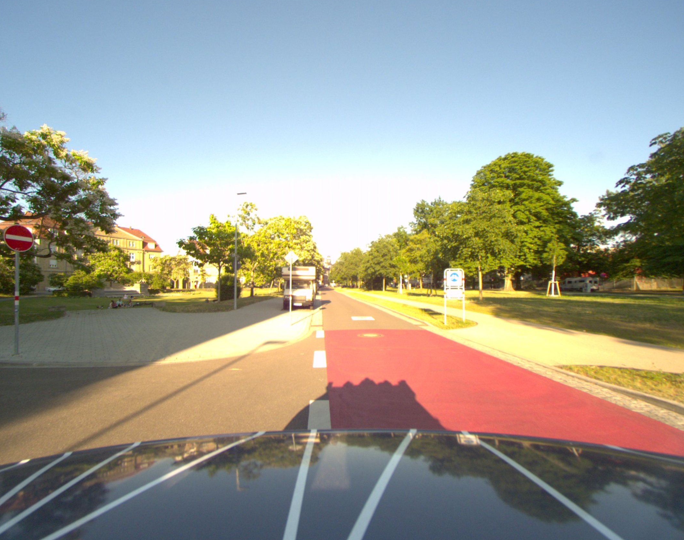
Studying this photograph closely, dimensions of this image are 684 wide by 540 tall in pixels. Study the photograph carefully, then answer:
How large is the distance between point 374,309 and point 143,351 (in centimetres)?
1497

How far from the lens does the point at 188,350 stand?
7.27 metres

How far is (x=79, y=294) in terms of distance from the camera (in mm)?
48246

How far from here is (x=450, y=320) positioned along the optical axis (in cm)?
1348

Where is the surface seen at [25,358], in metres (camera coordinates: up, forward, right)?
(-2.03, 5.98, -7.30)

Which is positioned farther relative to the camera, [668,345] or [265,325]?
[265,325]

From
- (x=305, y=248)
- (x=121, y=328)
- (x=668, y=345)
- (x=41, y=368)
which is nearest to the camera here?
(x=41, y=368)

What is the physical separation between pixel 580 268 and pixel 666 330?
2706 inches

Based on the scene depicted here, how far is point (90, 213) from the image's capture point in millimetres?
12719

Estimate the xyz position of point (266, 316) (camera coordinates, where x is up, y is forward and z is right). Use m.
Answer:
(-2.42, 14.83, -4.02)

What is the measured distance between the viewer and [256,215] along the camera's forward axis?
29619mm

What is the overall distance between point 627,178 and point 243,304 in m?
19.3

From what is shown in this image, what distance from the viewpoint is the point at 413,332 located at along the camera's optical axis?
1069 cm

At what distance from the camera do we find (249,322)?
12491 mm

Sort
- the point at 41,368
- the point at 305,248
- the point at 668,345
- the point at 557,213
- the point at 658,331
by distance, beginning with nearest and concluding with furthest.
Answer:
1. the point at 41,368
2. the point at 668,345
3. the point at 658,331
4. the point at 557,213
5. the point at 305,248

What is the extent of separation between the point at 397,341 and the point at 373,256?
39.5 m

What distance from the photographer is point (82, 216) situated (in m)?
12.4

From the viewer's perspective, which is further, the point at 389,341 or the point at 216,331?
the point at 216,331

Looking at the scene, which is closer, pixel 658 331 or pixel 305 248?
pixel 658 331

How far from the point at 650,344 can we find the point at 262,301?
22677 millimetres

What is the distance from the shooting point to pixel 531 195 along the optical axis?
39.0 m

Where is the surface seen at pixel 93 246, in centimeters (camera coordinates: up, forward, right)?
(140, 1590, -1463)

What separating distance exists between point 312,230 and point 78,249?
45935 millimetres
